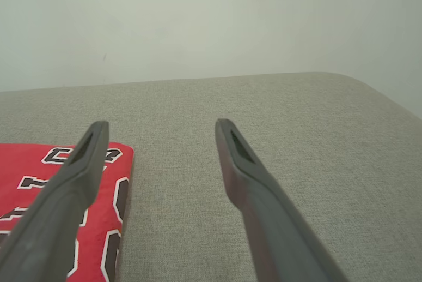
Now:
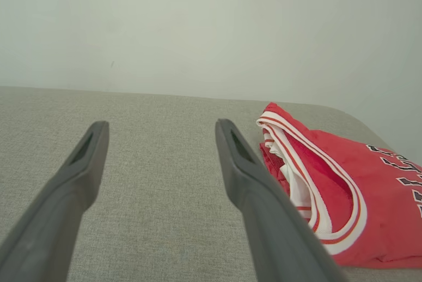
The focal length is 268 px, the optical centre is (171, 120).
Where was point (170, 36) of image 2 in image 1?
[160, 22]
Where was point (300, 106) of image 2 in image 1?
[301, 74]
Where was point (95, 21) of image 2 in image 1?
[81, 16]
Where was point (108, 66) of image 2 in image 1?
[101, 61]
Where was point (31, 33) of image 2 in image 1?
[18, 36]
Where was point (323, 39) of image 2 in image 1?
[315, 5]
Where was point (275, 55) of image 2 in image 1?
[268, 28]
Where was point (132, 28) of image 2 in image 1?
[120, 18]
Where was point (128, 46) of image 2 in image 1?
[119, 38]
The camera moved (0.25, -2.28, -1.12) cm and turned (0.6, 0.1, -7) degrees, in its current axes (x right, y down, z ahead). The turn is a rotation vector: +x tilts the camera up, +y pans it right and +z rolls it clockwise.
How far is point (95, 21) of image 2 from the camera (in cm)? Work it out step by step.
Match in image 1: (81, 16)
Lens distortion: small
With the camera's turn undone = (81, 16) rotated by (-0.6, -0.1, 7) degrees = (94, 9)
Shift in y = 9 - 21 = -12 px
Pixels from centre = 9 - 120 = -111 px
Depth = (focal length · move down - pixels from centre · move ahead) / shift = (268 · (-2.28) - (-111) · (-1.12)) / (-12) = (-611.04 - 124.32) / (-12) = -735.36 / (-12) = 61.3 cm
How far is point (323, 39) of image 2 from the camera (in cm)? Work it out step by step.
Match in image 1: (315, 5)
Lens distortion: small
With the camera's turn undone = (315, 5) rotated by (-0.6, -0.1, 7) degrees = (327, 27)
Shift in y = 27 - 39 = -12 px
Pixels from centre = 27 - 120 = -93 px
Depth = (focal length · move down - pixels from centre · move ahead) / shift = (268 · (-2.28) - (-93) · (-1.12)) / (-12) = (-611.04 - 104.16) / (-12) = -715.2 / (-12) = 59.6 cm
